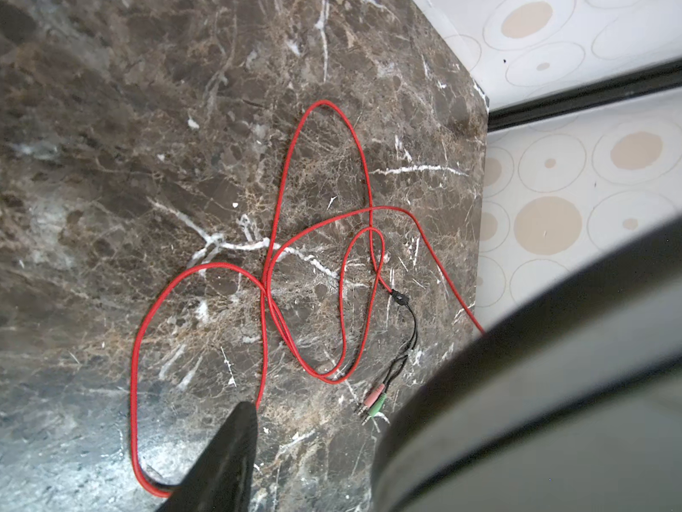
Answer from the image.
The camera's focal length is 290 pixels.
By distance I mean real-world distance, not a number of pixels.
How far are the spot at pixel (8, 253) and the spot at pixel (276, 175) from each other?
16.5 centimetres.
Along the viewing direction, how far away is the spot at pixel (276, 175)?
24.0 centimetres.
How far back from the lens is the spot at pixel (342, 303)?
30.6 centimetres.
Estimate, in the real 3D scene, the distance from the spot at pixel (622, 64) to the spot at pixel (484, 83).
19.1 centimetres.
